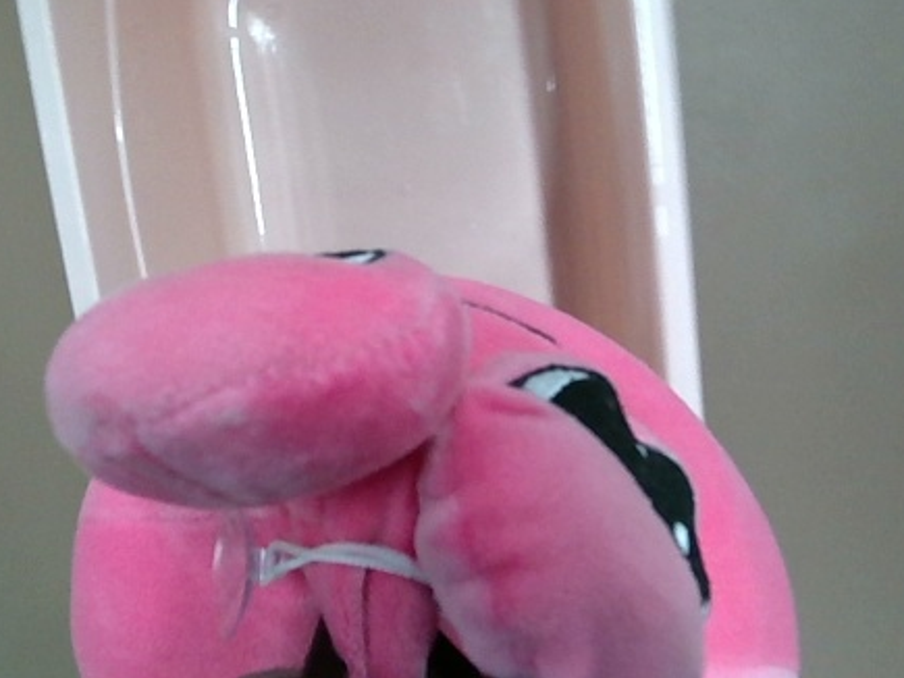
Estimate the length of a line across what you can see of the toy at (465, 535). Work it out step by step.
True size ≈ 13.5 cm
Edge pixels: (73, 577), (755, 505)
Size in pixels = √((755 - 73)² + (577 - 505)²) = 686 px
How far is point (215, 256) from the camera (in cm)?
42.7
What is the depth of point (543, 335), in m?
0.164
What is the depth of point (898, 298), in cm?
42.3
